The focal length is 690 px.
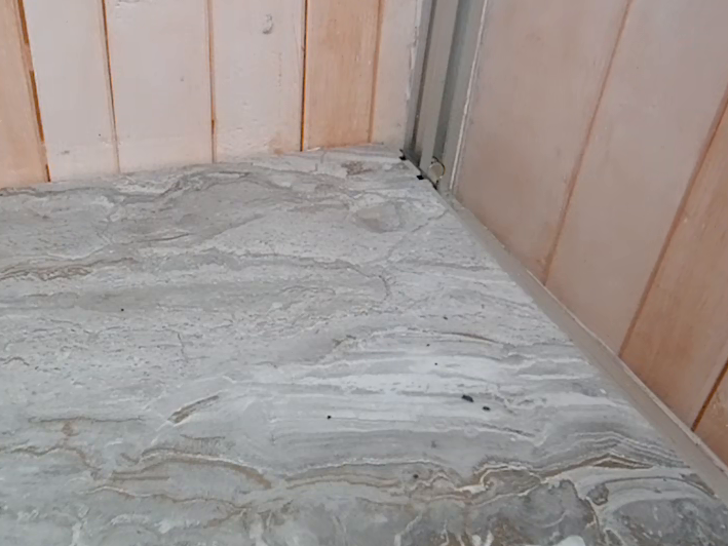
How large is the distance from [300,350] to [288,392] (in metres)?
0.028

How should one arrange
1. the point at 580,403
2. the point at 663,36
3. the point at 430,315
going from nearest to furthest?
the point at 580,403 < the point at 430,315 < the point at 663,36

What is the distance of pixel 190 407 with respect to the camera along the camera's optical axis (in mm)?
278

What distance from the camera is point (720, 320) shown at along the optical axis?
0.360 metres

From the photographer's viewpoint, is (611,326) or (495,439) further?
(611,326)

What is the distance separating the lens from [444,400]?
29.9 centimetres

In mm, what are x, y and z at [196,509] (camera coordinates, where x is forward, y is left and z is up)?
(238, 61, -80)

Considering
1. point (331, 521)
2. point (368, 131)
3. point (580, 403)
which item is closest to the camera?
point (331, 521)

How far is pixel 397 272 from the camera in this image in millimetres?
376

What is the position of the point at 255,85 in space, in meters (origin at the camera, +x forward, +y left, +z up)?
(0.484, 0.080, 0.122)

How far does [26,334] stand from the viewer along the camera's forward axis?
0.996 ft

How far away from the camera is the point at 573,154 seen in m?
0.438

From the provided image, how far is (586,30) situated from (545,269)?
5.26 inches

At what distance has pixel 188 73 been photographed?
46.2 cm

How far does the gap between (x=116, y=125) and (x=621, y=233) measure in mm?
320

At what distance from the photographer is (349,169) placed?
18.38 inches

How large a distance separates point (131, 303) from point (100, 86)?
0.595 ft

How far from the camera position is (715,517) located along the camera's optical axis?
267 millimetres

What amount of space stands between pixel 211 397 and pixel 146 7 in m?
0.267

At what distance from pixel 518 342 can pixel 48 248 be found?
0.250 meters

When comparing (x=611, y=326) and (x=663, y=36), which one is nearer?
(x=663, y=36)

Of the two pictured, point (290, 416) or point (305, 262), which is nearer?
point (290, 416)

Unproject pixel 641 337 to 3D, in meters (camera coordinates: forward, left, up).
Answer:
(0.404, -0.144, -0.034)
